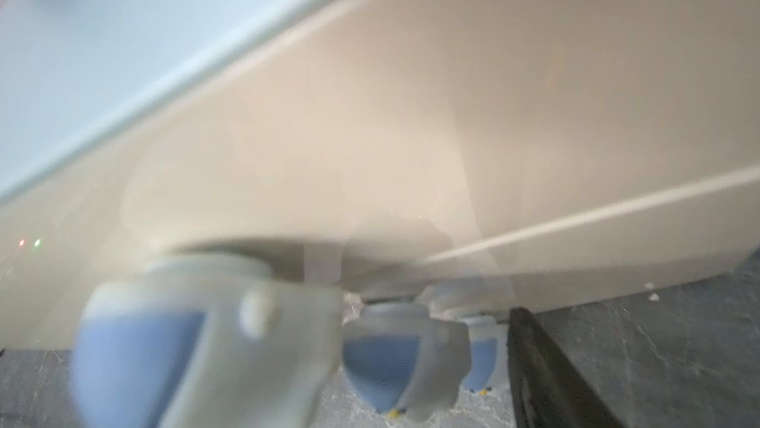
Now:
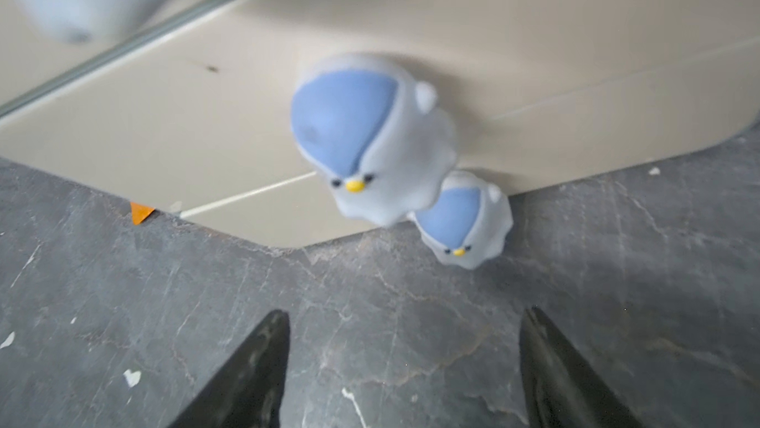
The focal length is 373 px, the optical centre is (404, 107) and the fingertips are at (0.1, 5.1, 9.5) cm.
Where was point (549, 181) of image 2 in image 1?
[559, 309]
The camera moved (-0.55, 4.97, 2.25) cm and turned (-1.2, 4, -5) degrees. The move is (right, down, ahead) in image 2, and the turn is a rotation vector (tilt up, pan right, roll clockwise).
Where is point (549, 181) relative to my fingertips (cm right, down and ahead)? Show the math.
Same point in image 1: (559, 309)
Lens distortion: small
Without the rotation = (559, 309) rotated by (1.2, -4, 5) degrees = (511, 305)
Parallax in y = 305 - 181 = 124 px
Pixels from centre = 305 - 107 = 198 px
Depth = (focal length * move down - pixels from centre * move ahead) / parallax = (373 * 4.97 - 198 * 2.25) / 124 = (1853.81 - 445.5) / 124 = 1408.31 / 124 = 11.4 cm
Right of the camera = (x - centre x) * depth / focal length = (549 - 404) * 11.4 / 373 = 4.4 cm
Down from the camera = (y - centre y) * depth / focal length = (181 - 107) * 11.4 / 373 = 2.3 cm
Offset = (right, down, depth) - fingertips = (4.4, 2.3, 11.4) - (0.1, 5.1, 9.5) = (4.3, -2.8, 1.9) cm
Is that point where the fingertips would close? no
